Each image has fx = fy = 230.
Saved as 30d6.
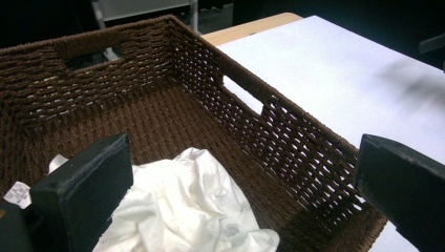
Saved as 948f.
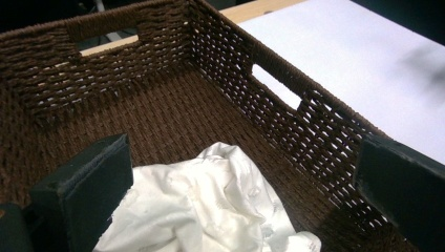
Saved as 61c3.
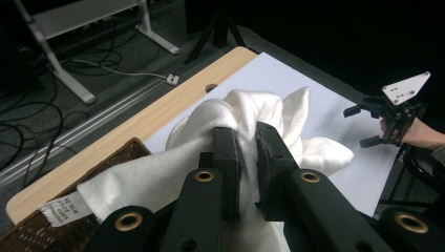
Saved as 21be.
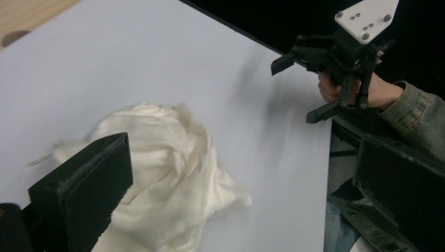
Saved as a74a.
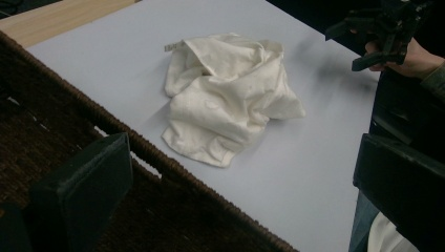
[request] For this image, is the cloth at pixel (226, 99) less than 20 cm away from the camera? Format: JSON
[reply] {"result": false}
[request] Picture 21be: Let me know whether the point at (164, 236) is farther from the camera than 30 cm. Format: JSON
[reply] {"result": false}
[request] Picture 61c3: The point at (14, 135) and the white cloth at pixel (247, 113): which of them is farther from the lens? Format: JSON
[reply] {"result": "point at (14, 135)"}
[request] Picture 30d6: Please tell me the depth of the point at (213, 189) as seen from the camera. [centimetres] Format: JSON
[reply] {"result_cm": 26.1}
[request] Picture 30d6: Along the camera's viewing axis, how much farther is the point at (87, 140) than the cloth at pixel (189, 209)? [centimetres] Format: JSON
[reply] {"result_cm": 9.0}
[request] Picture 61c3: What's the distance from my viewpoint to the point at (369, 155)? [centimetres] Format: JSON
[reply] {"result_cm": 58.8}
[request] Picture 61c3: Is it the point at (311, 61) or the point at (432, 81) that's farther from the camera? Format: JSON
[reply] {"result": "point at (311, 61)"}
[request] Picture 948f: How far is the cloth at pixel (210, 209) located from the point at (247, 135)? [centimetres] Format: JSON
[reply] {"result_cm": 13.4}
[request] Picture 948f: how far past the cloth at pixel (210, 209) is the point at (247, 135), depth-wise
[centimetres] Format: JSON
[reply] {"result_cm": 10.5}
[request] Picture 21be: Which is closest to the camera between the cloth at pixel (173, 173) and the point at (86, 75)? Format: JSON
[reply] {"result": "cloth at pixel (173, 173)"}
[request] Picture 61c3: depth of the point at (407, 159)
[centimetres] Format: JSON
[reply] {"result_cm": 91.3}
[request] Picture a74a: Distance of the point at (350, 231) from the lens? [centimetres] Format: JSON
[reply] {"result_cm": 30.2}
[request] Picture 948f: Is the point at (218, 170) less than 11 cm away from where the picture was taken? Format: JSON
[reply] {"result": false}
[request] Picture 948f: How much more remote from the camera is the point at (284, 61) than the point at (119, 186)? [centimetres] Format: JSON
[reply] {"result_cm": 16.7}
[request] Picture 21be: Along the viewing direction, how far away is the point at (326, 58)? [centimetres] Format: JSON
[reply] {"result_cm": 32.4}
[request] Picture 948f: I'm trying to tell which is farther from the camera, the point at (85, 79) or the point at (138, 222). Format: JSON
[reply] {"result": "point at (85, 79)"}
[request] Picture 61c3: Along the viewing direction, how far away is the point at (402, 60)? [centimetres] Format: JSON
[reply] {"result_cm": 133.3}
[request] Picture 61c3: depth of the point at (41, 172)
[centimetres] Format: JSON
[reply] {"result_cm": 116.7}
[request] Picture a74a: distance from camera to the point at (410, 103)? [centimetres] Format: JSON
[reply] {"result_cm": 96.6}
